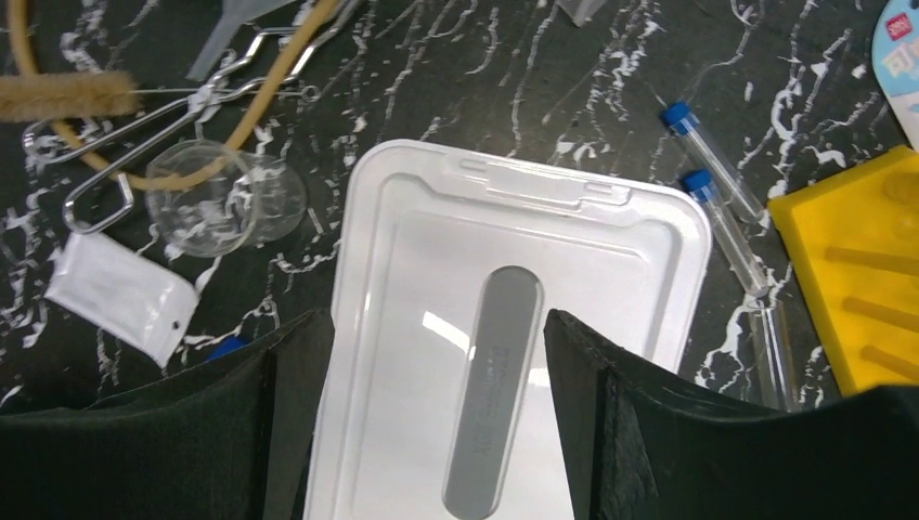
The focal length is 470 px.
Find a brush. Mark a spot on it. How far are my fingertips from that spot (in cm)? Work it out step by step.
Where the fingertips would meet: pixel (435, 320), depth ≈ 14.9 cm
Brush: pixel (75, 94), depth ≈ 27.8 cm
Ahead = object depth − fingertip depth = 27.8 − 14.9 = 12.9 cm
Right of the fingertips ≈ -22.2 cm
Down from the fingertips ≈ -11.9 cm
Distance = √(ahead² + right² + down²) = √(12.9² + (-22.2)² + (-11.9)²) = 28.3 cm
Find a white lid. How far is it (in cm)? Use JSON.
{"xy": [489, 238], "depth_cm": 27.7}
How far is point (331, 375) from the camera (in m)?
0.300
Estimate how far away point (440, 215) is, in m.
0.278
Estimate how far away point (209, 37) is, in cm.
28.7
